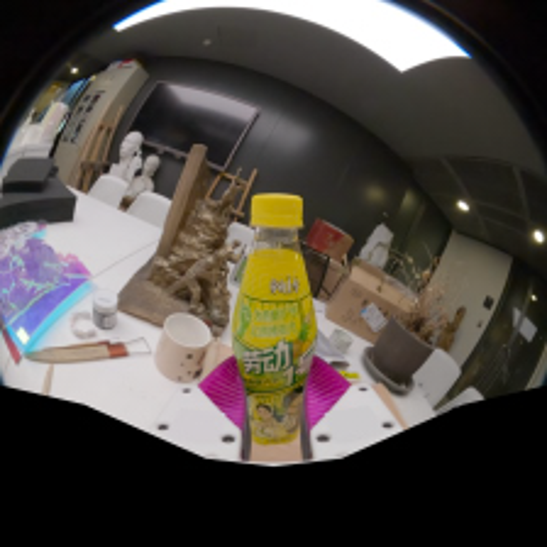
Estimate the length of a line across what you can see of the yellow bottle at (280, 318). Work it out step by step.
True size ≈ 4.4 cm
Edges: (233, 318), (313, 318)
Size in pixels = 313 − 233 = 80 px
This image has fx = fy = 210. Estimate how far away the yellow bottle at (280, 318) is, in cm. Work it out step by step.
Depth = focal length × true size ÷ size in pixels = 210 × 4.4 ÷ 80 = 11.6 cm
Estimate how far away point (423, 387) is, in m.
1.13
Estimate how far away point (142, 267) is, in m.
0.53
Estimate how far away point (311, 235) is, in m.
2.28
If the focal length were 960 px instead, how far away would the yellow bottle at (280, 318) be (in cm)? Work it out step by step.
Depth = focal length × true size ÷ size in pixels = 960 × 4.4 ÷ 80 = 52.8 cm
